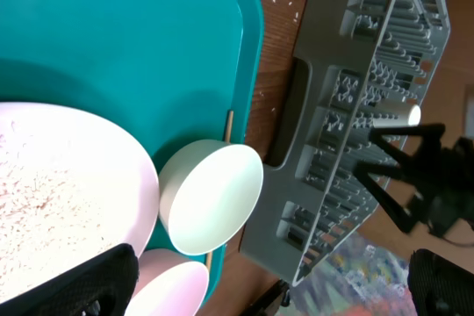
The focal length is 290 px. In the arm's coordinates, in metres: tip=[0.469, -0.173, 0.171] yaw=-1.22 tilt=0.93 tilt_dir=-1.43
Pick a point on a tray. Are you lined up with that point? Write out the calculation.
Tray: pixel (147, 62)
Going straight down, the gripper lands at: (69, 121)
Offset right in the image ≈ 0.069 m
Offset up in the image ≈ 0.015 m
Image right, in the arm's axes = (cos(yaw), sin(yaw)) = (cos(-1.22), sin(-1.22)) = (0.344, -0.939)
Image up, in the arm's axes = (-sin(yaw), cos(yaw)) = (0.939, 0.344)
Move = offset right × image right + offset up × image up = 0.069 × (0.344, -0.939) + 0.015 × (0.939, 0.344) = (0.038, -0.060) m
New position = tip + move = (0.469, -0.173) + (0.038, -0.060) = (0.507, -0.233) m
Distance to move = √(0.038² + (-0.060)²) = 0.071 m
Lined up (within 0.02 m)? 0.071 ≥ 0.02, so no
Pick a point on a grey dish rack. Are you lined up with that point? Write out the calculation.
Grey dish rack: pixel (371, 42)
Going straight down, the gripper lands at: (69, 121)
Offset right in the image ≈ 0.283 m
Offset up in the image ≈ 0.004 m
Image right, in the arm's axes = (cos(yaw), sin(yaw)) = (cos(-1.22), sin(-1.22)) = (0.344, -0.939)
Image up, in the arm's axes = (-sin(yaw), cos(yaw)) = (0.939, 0.344)
Move = offset right × image right + offset up × image up = 0.283 × (0.344, -0.939) + 0.004 × (0.939, 0.344) = (0.101, -0.264) m
New position = tip + move = (0.469, -0.173) + (0.101, -0.264) = (0.570, -0.437) m
Distance to move = √(0.101² + (-0.264)²) = 0.283 m
Lined up (within 0.02 m)? 0.283 ≥ 0.02, so no
